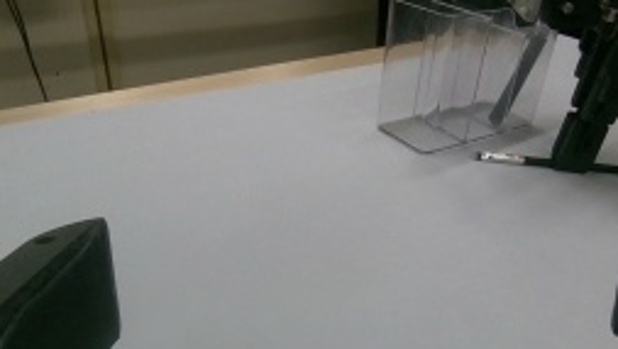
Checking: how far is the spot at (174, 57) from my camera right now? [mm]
1606
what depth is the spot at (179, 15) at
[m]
1.559
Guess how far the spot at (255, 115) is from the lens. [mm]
437
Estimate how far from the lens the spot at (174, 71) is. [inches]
64.0
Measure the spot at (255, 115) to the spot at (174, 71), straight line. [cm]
127.1
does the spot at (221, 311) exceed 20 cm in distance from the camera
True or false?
True
